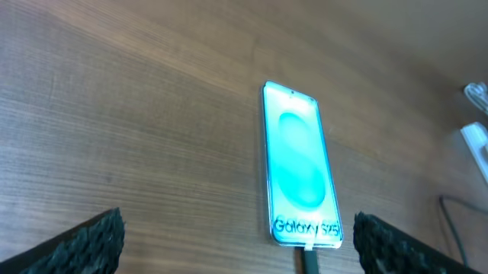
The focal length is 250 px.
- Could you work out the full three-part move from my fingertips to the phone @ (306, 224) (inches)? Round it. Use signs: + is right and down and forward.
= 2, 3, 3
